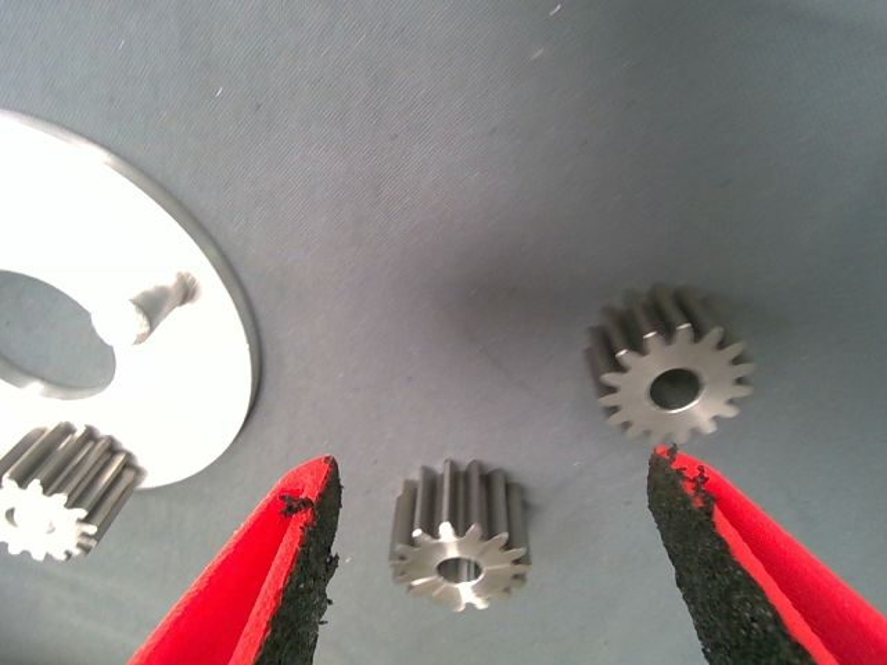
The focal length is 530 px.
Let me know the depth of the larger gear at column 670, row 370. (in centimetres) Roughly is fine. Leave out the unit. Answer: 16
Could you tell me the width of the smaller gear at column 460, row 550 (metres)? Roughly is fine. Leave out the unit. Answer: 0.05
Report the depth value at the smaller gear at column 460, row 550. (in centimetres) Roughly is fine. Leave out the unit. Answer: 19
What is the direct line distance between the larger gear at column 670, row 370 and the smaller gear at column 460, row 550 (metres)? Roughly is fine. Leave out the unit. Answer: 0.09
